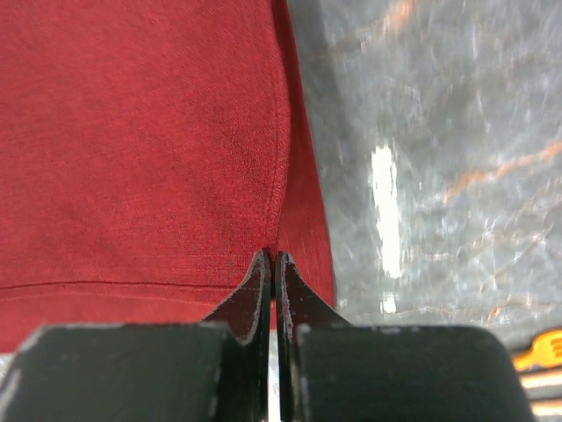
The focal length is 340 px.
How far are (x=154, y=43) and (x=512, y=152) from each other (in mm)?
203

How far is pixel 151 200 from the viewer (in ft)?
0.644

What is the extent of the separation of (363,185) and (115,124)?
5.81 inches

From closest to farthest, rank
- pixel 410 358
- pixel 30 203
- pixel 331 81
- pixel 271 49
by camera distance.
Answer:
pixel 410 358, pixel 271 49, pixel 331 81, pixel 30 203

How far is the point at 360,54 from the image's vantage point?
189 mm

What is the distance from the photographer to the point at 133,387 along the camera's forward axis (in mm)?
31

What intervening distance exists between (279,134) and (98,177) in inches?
4.39

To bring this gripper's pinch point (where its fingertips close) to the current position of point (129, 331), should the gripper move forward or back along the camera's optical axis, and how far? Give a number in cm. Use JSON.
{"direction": "back", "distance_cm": 11.5}

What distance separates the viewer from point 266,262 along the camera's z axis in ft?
0.426

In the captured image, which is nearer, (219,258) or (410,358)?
(410,358)

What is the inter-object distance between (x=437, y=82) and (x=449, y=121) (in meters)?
0.022

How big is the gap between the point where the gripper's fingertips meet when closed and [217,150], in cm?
6.9

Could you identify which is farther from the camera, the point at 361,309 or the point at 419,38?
the point at 361,309

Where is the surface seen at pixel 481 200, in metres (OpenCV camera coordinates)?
(0.118, -0.006, 0.198)

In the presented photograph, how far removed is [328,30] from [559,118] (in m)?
0.131

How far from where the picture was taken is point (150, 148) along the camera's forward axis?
190 mm

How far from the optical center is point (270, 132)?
174 millimetres

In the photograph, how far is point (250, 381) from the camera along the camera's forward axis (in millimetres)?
57

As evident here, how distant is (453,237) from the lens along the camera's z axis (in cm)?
20.7

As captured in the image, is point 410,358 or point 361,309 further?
point 361,309

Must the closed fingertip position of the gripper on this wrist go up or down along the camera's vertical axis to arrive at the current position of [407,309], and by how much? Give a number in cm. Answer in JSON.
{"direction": "down", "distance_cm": 4.3}

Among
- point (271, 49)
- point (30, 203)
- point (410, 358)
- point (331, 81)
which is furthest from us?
point (30, 203)

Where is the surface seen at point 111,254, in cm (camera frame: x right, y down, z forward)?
(-10.5, 2.6, 21.3)

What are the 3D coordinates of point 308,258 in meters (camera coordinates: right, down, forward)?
(0.019, 0.029, 0.218)

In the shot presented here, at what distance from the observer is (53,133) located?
8.02 inches

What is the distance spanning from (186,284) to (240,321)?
135 mm

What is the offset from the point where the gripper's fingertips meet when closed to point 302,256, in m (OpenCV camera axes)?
(0.016, 0.007, 0.067)
